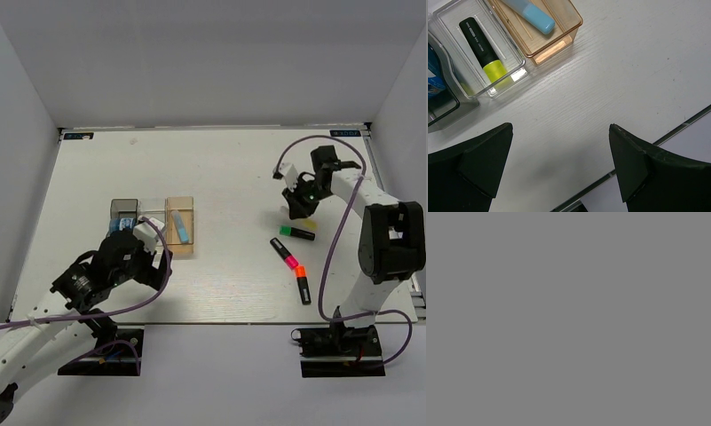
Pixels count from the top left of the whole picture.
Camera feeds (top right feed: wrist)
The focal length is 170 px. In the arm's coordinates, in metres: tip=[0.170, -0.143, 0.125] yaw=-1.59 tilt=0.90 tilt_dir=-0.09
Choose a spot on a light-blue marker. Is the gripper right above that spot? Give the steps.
Light-blue marker: pixel (530, 13)
Spot straight below the gripper: (556, 119)
Error right in the picture ~ -0.037 m
Error up in the picture ~ 0.150 m
Picture right, in the arm's axes = (cos(yaw), sin(yaw)) = (cos(-1.59), sin(-1.59)) = (-0.019, -1.000)
Picture up, in the arm's axes = (-sin(yaw), cos(yaw)) = (1.000, -0.019)
Move = error right * picture right + error up * picture up = -0.037 * (-0.019, -1.000) + 0.150 * (1.000, -0.019) = (0.151, 0.034) m
Target = tip + move = (0.170, -0.143) + (0.151, 0.034) = (0.321, -0.109) m
Distance to move = sqrt(0.151**2 + 0.034**2) = 0.155 m
Lined up (within 0.02 m)? 0.155 >= 0.02, so no
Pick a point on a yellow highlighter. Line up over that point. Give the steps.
Yellow highlighter: pixel (484, 49)
Spot straight below the gripper: (556, 119)
Error right in the picture ~ -0.102 m
Error up in the picture ~ 0.099 m
Picture right, in the arm's axes = (cos(yaw), sin(yaw)) = (cos(-1.59), sin(-1.59)) = (-0.019, -1.000)
Picture up, in the arm's axes = (-sin(yaw), cos(yaw)) = (1.000, -0.019)
Move = error right * picture right + error up * picture up = -0.102 * (-0.019, -1.000) + 0.099 * (1.000, -0.019) = (0.101, 0.100) m
Target = tip + move = (0.170, -0.143) + (0.101, 0.100) = (0.271, -0.043) m
Distance to move = sqrt(0.101**2 + 0.100**2) = 0.142 m
Already lined up (within 0.02 m)? 0.142 >= 0.02, so no
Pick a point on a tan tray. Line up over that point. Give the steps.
Tan tray: pixel (561, 39)
Spot straight below the gripper: (556, 119)
Error right in the picture ~ 0.004 m
Error up in the picture ~ 0.096 m
Picture right, in the arm's axes = (cos(yaw), sin(yaw)) = (cos(-1.59), sin(-1.59)) = (-0.019, -1.000)
Picture up, in the arm's axes = (-sin(yaw), cos(yaw)) = (1.000, -0.019)
Move = error right * picture right + error up * picture up = 0.004 * (-0.019, -1.000) + 0.096 * (1.000, -0.019) = (0.096, -0.006) m
Target = tip + move = (0.170, -0.143) + (0.096, -0.006) = (0.266, -0.149) m
Distance to move = sqrt(0.096**2 + (-0.006)**2) = 0.096 m
Already lined up (within 0.02 m)? 0.096 >= 0.02, so no
